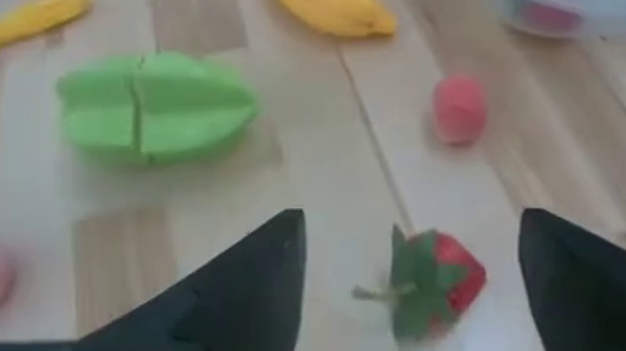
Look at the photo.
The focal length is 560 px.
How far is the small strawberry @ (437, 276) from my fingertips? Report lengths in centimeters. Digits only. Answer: 8.9
